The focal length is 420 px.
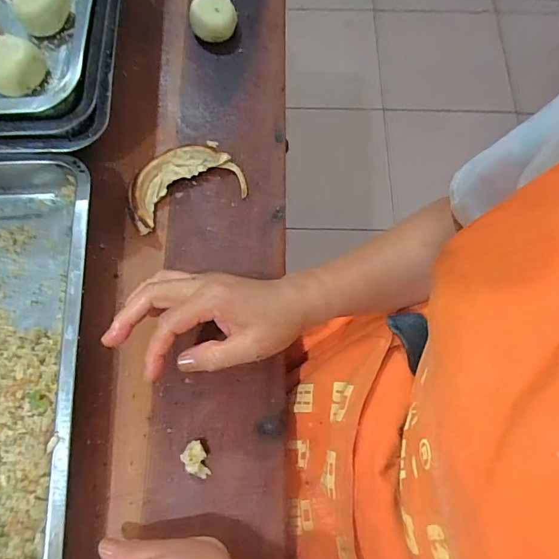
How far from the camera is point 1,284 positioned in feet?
1.272

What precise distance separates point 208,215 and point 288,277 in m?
0.128

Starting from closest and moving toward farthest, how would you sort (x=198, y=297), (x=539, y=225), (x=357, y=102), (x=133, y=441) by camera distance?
(x=539, y=225), (x=198, y=297), (x=133, y=441), (x=357, y=102)

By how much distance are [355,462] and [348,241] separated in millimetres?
861

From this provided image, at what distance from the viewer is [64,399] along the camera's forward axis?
32.2 cm

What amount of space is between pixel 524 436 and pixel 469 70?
4.449 feet

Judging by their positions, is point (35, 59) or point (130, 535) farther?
point (35, 59)

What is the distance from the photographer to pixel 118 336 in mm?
318

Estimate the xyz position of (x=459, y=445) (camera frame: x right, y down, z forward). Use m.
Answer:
(0.081, 0.076, 0.195)

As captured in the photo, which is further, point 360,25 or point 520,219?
point 360,25

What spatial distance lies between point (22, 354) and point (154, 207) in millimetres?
187

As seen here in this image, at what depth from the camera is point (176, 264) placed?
42.1 cm

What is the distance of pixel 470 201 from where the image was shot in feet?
1.109

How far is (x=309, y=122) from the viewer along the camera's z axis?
1238mm

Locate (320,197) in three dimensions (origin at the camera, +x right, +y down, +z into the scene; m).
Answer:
(0.126, -0.260, 1.376)

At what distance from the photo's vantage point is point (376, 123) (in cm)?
126.9

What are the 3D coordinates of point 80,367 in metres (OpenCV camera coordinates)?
(-0.180, 0.079, 0.368)

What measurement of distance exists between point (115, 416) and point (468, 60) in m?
1.339

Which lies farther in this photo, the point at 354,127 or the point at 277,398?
the point at 354,127

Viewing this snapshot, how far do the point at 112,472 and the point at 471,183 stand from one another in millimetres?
377

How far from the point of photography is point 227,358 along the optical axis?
1.019 feet

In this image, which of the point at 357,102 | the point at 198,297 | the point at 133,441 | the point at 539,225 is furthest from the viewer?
the point at 357,102

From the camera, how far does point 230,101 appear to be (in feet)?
1.601
